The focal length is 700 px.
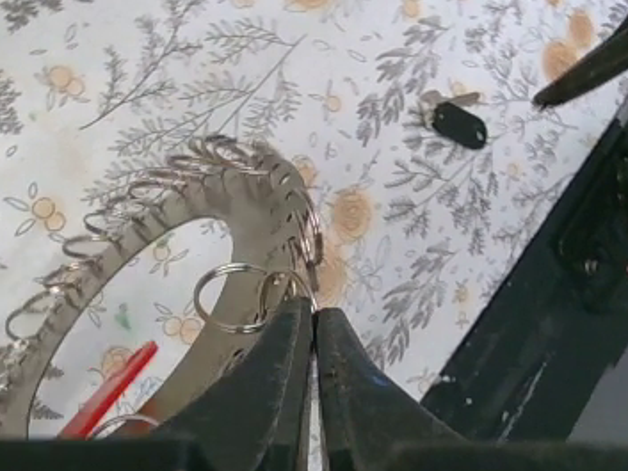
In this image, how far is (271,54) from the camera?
1.244 feet

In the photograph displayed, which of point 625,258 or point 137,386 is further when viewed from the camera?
point 625,258

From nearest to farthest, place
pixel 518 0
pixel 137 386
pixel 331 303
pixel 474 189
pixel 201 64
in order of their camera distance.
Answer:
pixel 137 386 < pixel 201 64 < pixel 331 303 < pixel 474 189 < pixel 518 0

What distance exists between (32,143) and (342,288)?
18.0cm

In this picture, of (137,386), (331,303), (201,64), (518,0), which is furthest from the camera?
(518,0)

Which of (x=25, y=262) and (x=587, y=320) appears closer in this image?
(x=25, y=262)

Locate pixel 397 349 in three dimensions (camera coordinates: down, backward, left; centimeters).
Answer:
(6.8, -41.6, -5.0)

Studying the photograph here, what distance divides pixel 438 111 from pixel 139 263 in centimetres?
21.1

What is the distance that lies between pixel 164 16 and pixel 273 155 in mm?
87

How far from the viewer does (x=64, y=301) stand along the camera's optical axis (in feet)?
1.02

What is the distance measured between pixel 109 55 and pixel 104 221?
7.9 centimetres

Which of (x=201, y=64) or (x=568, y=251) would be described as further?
(x=568, y=251)

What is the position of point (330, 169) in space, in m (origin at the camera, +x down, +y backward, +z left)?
(-0.037, -0.396, -0.009)

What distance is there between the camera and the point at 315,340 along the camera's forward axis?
0.402 feet

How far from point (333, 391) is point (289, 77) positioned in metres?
0.31

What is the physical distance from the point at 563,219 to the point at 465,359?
13.5 cm

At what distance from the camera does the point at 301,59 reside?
38.9cm

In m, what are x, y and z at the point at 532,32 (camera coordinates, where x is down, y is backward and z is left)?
(-0.144, -0.493, -0.156)

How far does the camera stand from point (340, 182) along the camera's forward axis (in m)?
0.40

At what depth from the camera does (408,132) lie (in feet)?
1.40

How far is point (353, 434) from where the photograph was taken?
7.8 cm

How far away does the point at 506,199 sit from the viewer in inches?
18.55

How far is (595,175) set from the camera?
521 millimetres
